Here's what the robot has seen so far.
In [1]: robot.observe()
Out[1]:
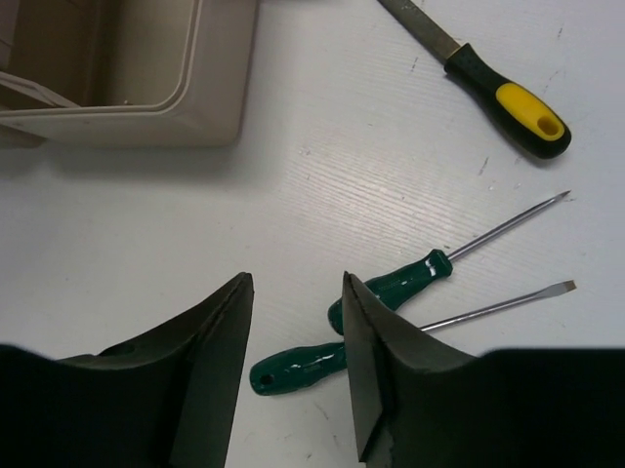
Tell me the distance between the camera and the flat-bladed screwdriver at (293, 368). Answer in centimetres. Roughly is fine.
28 centimeters

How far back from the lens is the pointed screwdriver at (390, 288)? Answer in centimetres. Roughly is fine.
28 centimeters

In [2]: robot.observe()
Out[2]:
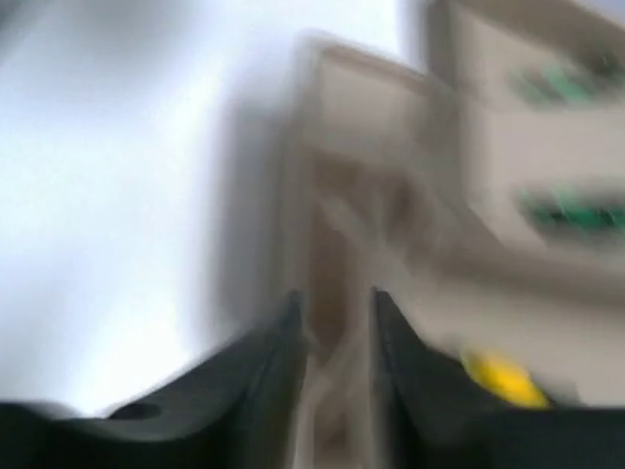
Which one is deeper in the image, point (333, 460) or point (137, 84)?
Point (137, 84)

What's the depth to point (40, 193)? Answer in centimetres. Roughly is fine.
40 centimeters

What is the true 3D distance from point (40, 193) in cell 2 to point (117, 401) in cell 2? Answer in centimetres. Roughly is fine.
14 centimeters

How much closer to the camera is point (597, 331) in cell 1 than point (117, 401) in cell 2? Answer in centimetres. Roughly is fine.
12 centimeters

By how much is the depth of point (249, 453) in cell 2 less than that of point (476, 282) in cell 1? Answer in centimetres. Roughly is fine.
21 centimeters

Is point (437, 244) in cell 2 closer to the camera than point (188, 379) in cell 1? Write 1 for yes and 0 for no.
0

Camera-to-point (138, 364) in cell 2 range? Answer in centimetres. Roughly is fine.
39 centimeters

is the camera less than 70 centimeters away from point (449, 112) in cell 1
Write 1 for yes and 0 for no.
1

